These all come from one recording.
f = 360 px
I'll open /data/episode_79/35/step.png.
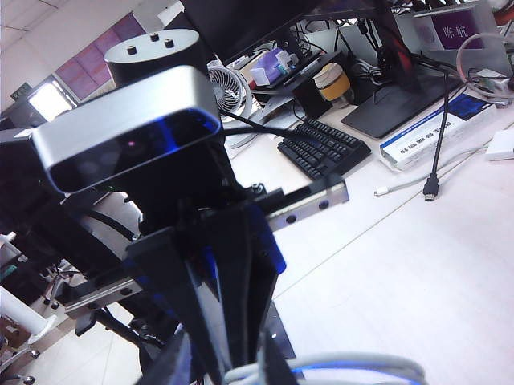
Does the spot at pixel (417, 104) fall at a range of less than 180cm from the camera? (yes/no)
Yes.
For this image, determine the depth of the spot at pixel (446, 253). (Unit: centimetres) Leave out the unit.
47.5
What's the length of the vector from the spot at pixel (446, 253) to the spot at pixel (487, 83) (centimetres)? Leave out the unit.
39.9
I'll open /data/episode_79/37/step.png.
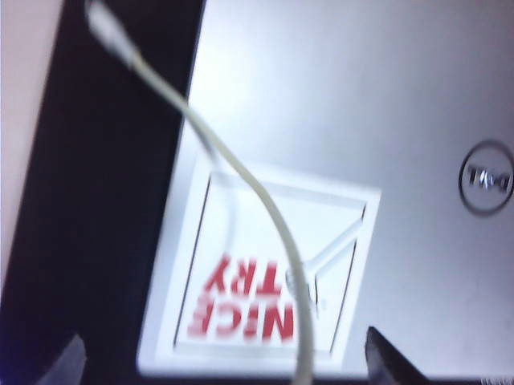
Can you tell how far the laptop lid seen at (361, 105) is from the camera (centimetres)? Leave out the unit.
17.9
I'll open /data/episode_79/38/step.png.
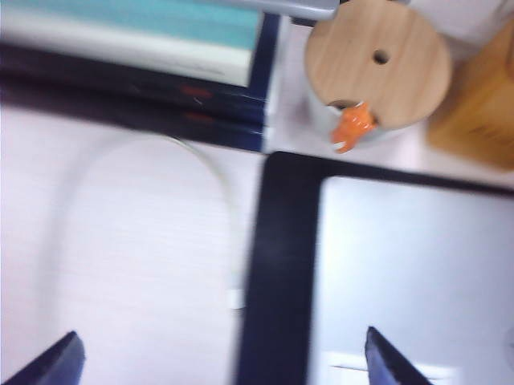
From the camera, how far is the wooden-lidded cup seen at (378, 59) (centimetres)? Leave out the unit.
26.5
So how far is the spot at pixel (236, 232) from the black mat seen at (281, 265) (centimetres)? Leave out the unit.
4.5
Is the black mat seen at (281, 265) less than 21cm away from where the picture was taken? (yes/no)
No.
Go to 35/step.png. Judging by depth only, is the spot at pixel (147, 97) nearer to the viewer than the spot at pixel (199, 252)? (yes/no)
Yes.
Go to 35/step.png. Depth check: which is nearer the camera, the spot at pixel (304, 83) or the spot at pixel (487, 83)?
spot at pixel (487, 83)
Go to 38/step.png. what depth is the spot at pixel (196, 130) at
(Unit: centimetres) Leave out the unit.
30.2
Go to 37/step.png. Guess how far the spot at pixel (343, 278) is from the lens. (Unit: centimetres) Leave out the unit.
18.4
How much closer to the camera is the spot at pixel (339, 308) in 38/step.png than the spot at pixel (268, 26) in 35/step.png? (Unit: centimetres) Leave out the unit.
94.1
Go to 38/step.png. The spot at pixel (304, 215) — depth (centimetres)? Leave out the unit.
30.4
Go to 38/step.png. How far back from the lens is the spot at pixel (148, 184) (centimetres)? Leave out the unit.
30.3
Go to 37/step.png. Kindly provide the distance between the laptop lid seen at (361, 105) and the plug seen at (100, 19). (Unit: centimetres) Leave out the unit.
12.3
